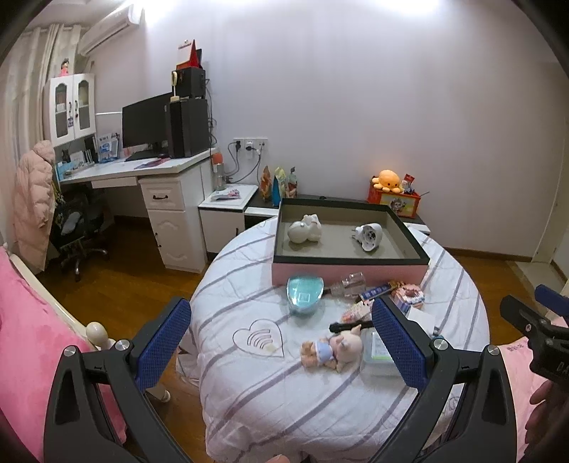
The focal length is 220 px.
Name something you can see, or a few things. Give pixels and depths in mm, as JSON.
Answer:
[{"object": "tray", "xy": [350, 265], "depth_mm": 333}, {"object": "doll", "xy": [332, 350], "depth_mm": 234}]

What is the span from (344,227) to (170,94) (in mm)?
1454

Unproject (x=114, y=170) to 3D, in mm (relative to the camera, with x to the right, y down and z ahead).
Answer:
(-1122, -433, 1133)

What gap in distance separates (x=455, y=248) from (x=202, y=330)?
218.7 cm

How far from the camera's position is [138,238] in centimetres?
174.6

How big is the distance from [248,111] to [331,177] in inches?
29.30

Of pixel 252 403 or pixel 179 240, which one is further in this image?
pixel 179 240

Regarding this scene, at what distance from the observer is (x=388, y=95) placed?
1.11 meters

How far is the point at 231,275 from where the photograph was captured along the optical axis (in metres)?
0.37

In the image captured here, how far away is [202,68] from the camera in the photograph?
1.09 meters

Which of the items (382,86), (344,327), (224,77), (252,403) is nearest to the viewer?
(252,403)

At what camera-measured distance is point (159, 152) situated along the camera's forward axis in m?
1.34

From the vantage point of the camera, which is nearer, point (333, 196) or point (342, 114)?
point (342, 114)

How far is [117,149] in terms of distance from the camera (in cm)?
153.2

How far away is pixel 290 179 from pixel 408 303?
110.6cm

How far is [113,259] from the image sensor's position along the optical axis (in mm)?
1463

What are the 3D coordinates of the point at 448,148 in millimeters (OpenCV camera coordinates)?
(1267, -643, 1186)

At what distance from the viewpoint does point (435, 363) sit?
2.10 inches
